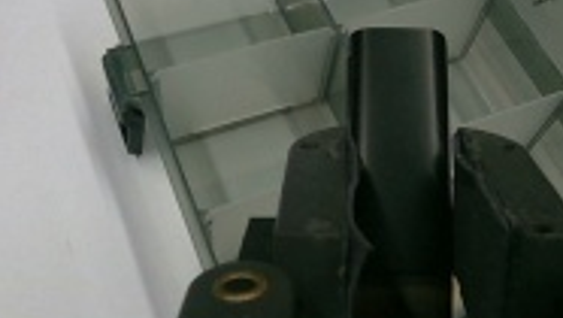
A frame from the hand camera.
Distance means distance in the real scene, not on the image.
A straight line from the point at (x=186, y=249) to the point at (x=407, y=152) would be 14 cm long.
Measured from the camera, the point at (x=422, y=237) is 9 cm away.
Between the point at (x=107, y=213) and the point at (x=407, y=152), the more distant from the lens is the point at (x=107, y=213).
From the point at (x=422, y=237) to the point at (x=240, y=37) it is 19 cm.
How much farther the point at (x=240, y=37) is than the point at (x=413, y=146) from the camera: 17 cm.
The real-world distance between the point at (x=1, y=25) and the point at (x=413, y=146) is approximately 21 cm.
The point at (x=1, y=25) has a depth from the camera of 26 cm.
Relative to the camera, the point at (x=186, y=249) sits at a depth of 22 cm.
